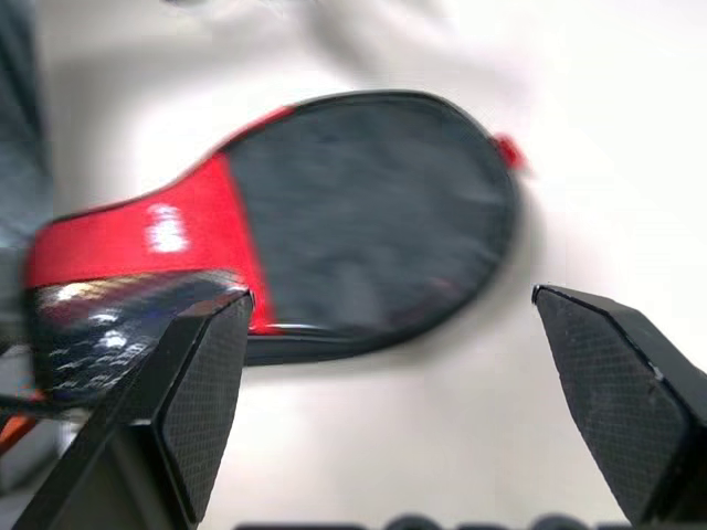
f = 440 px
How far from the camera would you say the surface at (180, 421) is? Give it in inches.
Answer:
Roughly 2.5 inches.
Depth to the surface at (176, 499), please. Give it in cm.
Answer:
Roughly 6.4 centimeters.
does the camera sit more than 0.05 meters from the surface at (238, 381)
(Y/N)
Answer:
Y.
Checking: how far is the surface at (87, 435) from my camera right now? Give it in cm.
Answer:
Roughly 5.6 centimeters.
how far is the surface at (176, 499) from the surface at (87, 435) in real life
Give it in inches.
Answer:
Roughly 0.7 inches.
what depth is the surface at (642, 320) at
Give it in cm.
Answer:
Roughly 7.6 centimeters.
